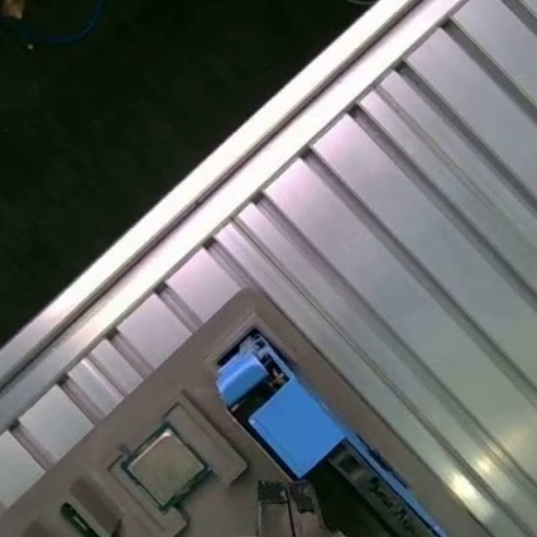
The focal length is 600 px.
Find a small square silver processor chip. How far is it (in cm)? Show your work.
Pixel: (167, 468)
Edge pixels: (144, 445), (188, 489)
Apparent size = √((188 − 144)² + (489 − 445)²) = 62 px
Real size ≈ 3.5 cm
Distance = focal length × real size ÷ apparent size = 600 × 3.5 ÷ 62 = 33.9 cm
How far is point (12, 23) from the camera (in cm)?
119.4
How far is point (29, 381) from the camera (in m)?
0.350
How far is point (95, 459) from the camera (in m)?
0.338
